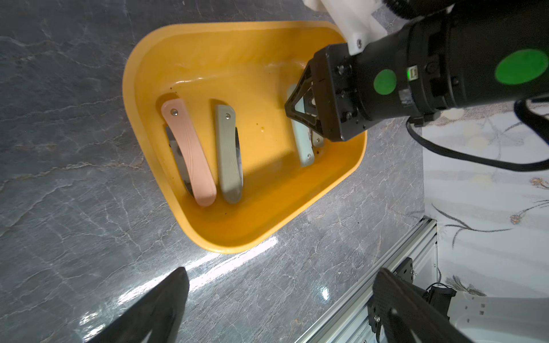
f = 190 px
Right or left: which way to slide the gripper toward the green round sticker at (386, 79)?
right
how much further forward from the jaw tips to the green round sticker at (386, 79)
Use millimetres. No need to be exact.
79 mm
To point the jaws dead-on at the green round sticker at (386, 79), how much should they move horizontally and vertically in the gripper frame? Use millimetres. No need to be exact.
73 mm right, 81 mm up
